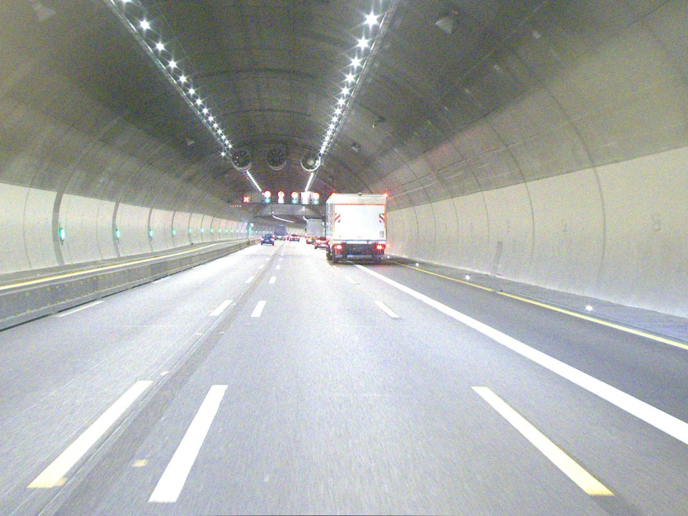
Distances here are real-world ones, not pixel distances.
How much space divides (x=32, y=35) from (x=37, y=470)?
28.8 metres

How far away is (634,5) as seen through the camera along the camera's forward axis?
78.7ft

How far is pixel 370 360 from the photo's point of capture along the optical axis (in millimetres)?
17371

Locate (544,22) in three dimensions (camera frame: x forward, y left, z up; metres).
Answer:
(29.95, -4.06, 4.75)

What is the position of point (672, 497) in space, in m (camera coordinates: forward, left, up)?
(8.62, -1.91, -1.38)

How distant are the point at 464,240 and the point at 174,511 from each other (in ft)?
191

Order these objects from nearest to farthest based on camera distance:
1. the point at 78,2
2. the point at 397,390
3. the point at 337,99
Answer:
the point at 397,390 < the point at 78,2 < the point at 337,99

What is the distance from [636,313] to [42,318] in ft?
34.3

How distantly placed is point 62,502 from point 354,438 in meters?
3.12

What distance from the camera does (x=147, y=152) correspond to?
73646 mm

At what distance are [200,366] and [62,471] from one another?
7.06 metres

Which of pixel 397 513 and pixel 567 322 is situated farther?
pixel 567 322

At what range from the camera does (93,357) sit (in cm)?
1759

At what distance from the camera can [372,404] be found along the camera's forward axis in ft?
42.5

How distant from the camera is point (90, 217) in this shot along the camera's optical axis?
6613 centimetres

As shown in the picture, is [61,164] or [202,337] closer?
[202,337]

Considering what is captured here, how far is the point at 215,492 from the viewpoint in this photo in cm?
852

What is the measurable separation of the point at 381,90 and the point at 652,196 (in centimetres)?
2913

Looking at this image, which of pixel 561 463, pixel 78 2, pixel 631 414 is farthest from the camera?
pixel 78 2

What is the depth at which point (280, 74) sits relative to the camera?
62936 millimetres

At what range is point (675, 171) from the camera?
27688 mm

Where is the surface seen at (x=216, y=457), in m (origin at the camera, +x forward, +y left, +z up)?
(9.94, 0.86, -1.34)

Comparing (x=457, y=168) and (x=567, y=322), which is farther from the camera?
(x=457, y=168)
